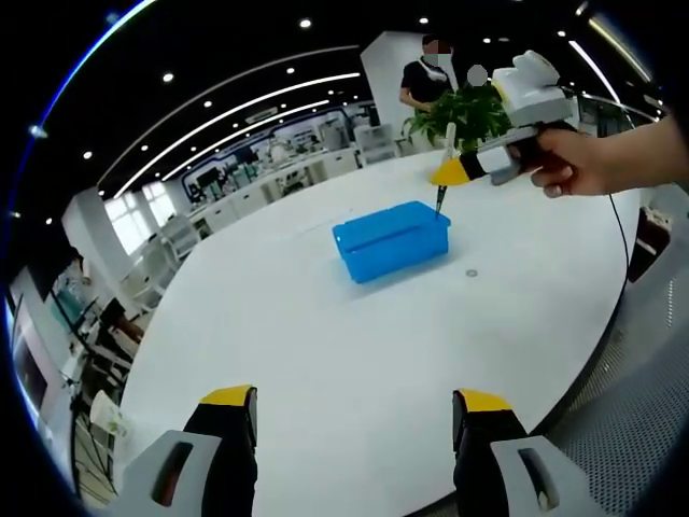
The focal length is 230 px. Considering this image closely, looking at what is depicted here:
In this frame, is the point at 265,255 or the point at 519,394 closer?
the point at 519,394

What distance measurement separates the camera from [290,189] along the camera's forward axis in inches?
157.11

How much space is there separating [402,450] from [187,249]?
9.993ft

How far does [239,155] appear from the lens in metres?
4.145

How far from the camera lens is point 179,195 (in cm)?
402.3

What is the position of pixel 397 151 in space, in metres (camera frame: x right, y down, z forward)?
(0.513, -1.648, 2.527)

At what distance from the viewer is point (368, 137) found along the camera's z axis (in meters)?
2.401

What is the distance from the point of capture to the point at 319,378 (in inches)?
8.77

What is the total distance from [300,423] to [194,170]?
6071 mm

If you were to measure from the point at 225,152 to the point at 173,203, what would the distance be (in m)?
1.816

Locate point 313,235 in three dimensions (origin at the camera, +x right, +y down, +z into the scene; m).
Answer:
(-0.102, -0.107, 0.522)

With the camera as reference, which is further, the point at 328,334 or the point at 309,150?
the point at 309,150

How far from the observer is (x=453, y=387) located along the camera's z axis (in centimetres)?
17.6

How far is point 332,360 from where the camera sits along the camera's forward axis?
0.238 meters

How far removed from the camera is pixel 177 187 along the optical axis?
12.814 feet

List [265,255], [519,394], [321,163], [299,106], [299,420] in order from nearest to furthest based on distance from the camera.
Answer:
1. [519,394]
2. [299,420]
3. [265,255]
4. [321,163]
5. [299,106]

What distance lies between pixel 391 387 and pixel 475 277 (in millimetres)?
181

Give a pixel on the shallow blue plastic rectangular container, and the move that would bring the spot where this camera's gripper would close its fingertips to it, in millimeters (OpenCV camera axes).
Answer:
(391,240), offset (42, -112, 183)
